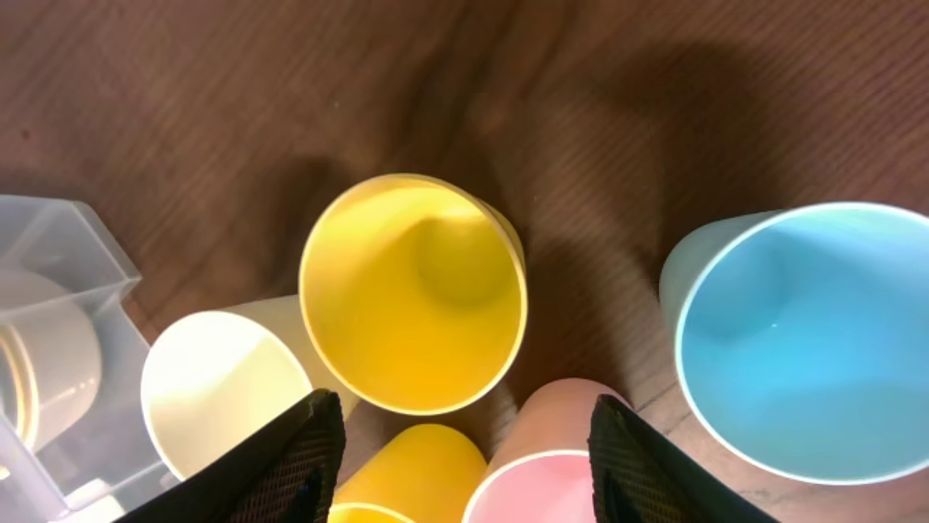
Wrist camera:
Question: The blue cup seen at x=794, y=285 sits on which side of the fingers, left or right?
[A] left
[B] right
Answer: B

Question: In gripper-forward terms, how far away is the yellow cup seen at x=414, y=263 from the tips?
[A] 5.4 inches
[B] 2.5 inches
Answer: A

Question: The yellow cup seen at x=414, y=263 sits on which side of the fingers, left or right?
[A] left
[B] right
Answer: A

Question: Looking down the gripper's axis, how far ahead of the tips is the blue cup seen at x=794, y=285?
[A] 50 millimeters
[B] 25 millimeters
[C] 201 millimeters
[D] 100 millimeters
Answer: D

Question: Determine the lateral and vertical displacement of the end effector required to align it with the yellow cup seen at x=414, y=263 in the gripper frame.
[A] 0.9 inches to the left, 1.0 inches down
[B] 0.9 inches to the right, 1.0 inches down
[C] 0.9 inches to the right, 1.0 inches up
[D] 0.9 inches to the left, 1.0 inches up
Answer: A

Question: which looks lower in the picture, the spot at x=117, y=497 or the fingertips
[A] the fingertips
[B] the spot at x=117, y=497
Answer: B

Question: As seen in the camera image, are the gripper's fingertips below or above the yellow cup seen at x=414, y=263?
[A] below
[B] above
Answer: A

